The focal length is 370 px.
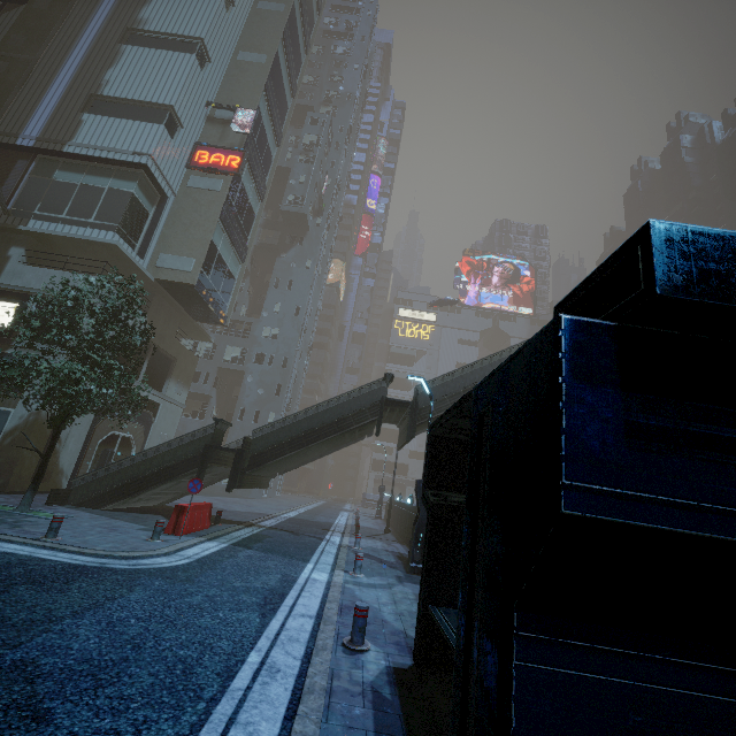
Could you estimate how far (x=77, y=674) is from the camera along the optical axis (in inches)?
159

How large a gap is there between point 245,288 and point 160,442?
22.2 m

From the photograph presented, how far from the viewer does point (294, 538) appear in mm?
15500

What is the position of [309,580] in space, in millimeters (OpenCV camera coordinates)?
(-1489, 5441, 9438)

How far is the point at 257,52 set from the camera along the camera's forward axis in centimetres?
2756

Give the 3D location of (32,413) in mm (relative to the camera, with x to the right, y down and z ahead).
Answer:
(-14561, 1973, 15984)

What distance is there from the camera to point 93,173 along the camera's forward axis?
2069 centimetres

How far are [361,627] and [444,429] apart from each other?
3457mm

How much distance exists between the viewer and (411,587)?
10477 millimetres

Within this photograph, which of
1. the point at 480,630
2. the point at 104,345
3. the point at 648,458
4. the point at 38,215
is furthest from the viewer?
the point at 38,215

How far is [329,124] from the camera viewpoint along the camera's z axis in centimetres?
4484

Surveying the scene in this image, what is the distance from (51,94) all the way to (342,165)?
3350 cm

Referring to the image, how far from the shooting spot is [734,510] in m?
1.73

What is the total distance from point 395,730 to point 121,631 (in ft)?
12.9

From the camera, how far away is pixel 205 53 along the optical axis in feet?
80.0

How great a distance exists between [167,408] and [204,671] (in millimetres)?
24736

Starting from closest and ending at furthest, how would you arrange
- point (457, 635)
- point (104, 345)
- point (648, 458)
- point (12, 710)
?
point (648, 458), point (457, 635), point (12, 710), point (104, 345)

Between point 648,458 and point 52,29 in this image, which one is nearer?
point 648,458

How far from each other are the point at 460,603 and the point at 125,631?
507cm

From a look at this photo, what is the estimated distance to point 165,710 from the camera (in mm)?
3709

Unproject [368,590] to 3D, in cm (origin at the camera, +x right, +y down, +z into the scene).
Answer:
(1, 567, 938)

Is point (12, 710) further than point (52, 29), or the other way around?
point (52, 29)

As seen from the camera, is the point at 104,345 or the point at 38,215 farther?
the point at 38,215
